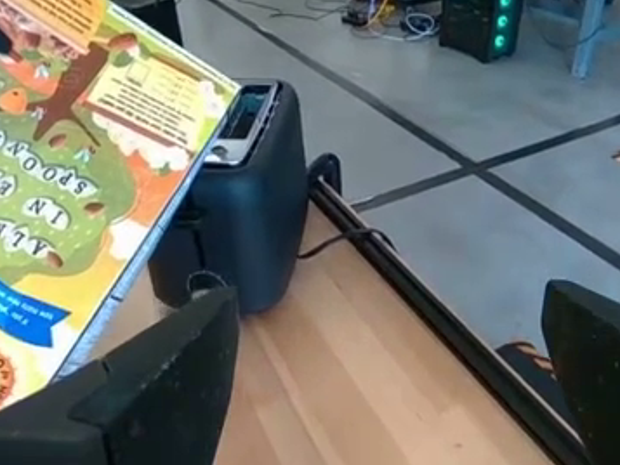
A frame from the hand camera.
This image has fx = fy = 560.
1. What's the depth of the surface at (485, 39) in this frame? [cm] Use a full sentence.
From the lens, the surface at (485, 39) is about 347.7 cm away.
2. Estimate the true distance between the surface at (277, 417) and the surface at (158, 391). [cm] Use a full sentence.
The direct distance between the surface at (277, 417) and the surface at (158, 391) works out to 46.1 cm.
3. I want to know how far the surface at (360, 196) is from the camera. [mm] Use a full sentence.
Seen from the camera, the surface at (360, 196) lies at a depth of 2365 mm.
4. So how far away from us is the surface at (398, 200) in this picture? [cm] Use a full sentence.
The distance from the camera to the surface at (398, 200) is 233.6 cm.
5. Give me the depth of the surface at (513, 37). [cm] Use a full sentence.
In camera coordinates, the surface at (513, 37) has a depth of 349.9 cm.
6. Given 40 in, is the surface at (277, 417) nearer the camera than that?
Yes
